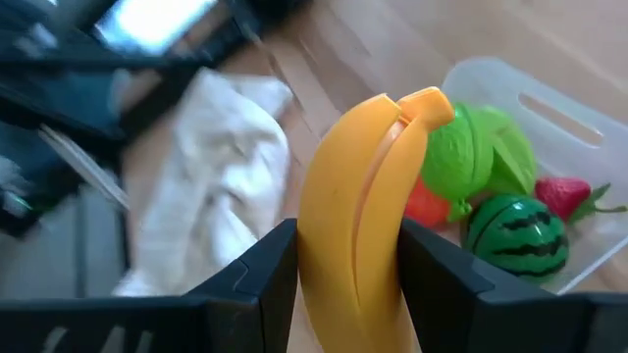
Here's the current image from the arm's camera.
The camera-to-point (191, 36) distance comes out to 531 millimeters.
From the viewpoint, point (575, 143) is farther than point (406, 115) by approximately 149 millimeters.
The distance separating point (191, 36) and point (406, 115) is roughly 545 millimeters.
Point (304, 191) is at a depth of 94 millimeters.
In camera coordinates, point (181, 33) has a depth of 560 millimeters.
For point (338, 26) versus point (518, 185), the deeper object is point (338, 26).
